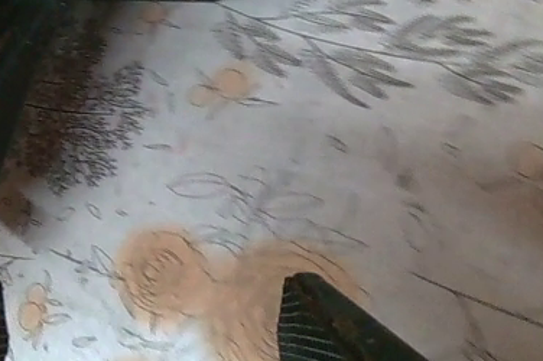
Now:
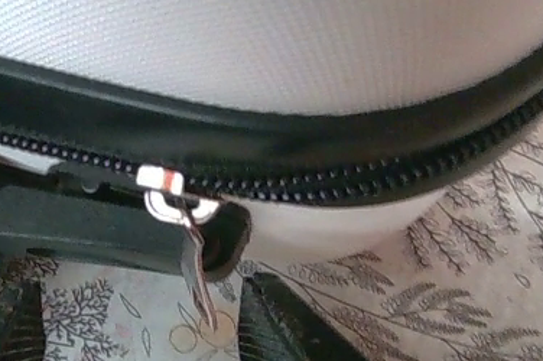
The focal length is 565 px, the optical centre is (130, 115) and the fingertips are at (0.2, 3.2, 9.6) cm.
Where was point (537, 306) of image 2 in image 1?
out of view
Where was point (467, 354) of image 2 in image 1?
[460, 71]
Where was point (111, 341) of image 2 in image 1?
[143, 106]
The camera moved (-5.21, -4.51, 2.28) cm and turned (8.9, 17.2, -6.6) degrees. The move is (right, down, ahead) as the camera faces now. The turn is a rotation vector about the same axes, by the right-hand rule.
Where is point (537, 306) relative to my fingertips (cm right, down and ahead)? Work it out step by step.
Match in image 1: out of view, so can't triangulate
Depth by eye ≈ 16.0 cm
Right of the camera ≈ 11.7 cm
Down from the camera ≈ 5.5 cm
From the fingertips = (right, down, depth) − fingertips = (11.7, 5.5, 16.0) − (0.2, 3.2, 9.6) = (11.5, 2.3, 6.4) cm
Between the fingers? no
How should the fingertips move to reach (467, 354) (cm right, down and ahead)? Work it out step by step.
Match in image 1: (460, 71)
Lens distortion: small
Corrected for the turn = (460, 71) rotated by (-8.9, -17.2, 6.6) degrees = (260, 184)
Shift in x = 260 − 467 = -207 px
Pixels from centre = 260 − 130 = 130 px
Depth = (focal length × move right − pixels from centre × move ahead) / shift = (565 × (-5.21) − 130 × 2.28) / (-207) = (-2943.65 − 296.4) / (-207) = -3240.05 / (-207) = 15.7 cm
Right of the camera ≈ 9.5 cm
Down from the camera ≈ 6.8 cm
From the fingertips = (right, down, depth) − fingertips = (9.5, 6.8, 15.7) − (0.2, 3.2, 9.6) = (9.3, 3.6, 6.1) cm
Between the fingers? no
